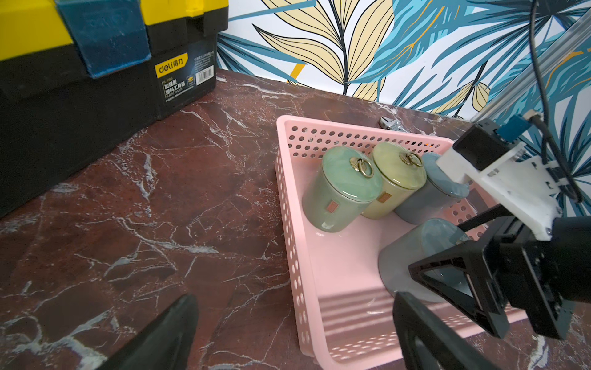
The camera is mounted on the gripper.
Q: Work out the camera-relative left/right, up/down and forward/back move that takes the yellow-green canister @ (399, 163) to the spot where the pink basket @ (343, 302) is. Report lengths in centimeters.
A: 7.9 cm left, 15.8 cm down, 2.5 cm back
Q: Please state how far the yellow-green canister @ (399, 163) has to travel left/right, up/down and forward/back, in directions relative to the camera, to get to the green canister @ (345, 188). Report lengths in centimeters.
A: 8.1 cm left, 2.9 cm down, 4.3 cm back
